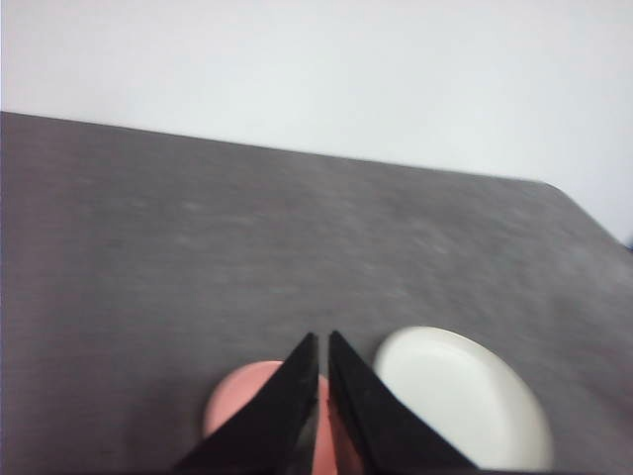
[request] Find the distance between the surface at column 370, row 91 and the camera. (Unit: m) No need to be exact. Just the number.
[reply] 0.82
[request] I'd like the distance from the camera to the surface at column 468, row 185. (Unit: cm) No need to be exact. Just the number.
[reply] 100
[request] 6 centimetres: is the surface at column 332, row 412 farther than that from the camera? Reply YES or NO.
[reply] YES.
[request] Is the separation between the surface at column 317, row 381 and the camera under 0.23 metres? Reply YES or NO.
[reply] YES.
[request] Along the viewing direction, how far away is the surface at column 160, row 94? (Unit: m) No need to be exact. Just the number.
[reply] 0.70
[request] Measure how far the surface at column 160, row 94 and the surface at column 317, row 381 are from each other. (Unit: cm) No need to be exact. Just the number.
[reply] 69
